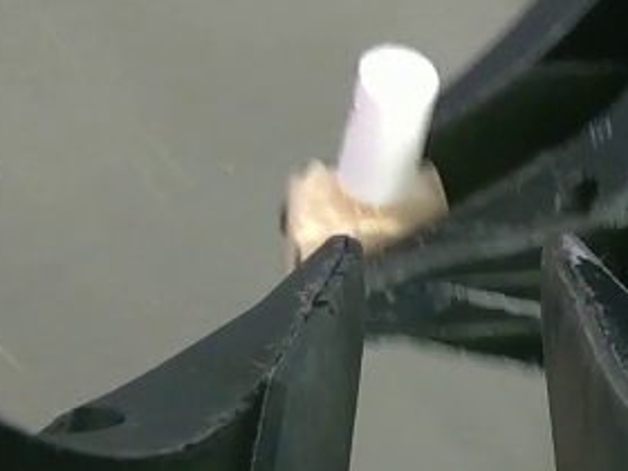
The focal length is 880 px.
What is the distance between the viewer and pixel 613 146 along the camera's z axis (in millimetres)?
154

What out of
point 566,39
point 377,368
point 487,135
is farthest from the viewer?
point 377,368

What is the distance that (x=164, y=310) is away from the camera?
0.547m

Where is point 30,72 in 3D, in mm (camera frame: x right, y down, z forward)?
(-178, -104, 578)

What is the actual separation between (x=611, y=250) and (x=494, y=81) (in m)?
0.045

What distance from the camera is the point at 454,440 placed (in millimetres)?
565

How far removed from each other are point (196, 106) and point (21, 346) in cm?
18.6

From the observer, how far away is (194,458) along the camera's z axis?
2.59 inches

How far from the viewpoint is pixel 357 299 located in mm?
137

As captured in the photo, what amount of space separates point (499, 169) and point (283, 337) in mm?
117

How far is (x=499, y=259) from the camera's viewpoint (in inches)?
6.88

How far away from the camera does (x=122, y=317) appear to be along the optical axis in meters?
0.540

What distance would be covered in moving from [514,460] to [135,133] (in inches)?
12.72

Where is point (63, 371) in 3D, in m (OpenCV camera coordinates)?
(-0.136, 0.073, 0.520)

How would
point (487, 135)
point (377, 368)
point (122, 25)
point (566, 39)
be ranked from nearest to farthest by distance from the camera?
point (566, 39), point (487, 135), point (377, 368), point (122, 25)

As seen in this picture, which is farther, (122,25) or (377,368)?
(122,25)

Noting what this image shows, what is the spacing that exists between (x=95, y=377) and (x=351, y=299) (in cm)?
41.9

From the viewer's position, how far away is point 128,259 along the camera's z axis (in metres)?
0.552

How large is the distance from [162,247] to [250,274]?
0.183ft

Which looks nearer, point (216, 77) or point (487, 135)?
point (487, 135)

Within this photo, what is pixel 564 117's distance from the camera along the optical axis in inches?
7.60

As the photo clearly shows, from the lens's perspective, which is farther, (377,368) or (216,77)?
(216,77)

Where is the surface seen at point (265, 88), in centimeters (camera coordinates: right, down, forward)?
(-3.3, -10.4, 62.1)
